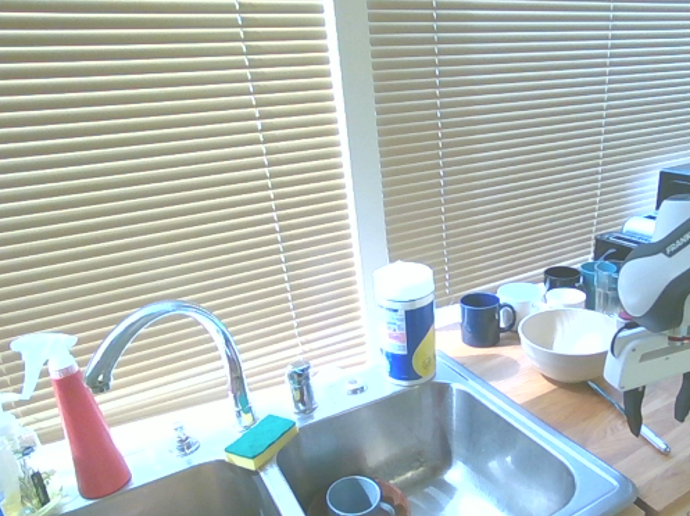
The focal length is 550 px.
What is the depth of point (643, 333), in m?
0.729
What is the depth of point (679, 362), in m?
0.754
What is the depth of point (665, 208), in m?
0.672
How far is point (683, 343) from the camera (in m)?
0.725
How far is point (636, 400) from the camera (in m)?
0.761
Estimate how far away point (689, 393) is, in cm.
79.7
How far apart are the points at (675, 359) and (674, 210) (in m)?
0.215
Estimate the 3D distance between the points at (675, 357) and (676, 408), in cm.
12.3
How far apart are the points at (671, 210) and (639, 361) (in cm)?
20.2
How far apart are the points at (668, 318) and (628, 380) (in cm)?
17.9
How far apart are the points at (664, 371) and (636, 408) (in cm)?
6.6
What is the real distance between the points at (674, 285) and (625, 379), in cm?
21.5
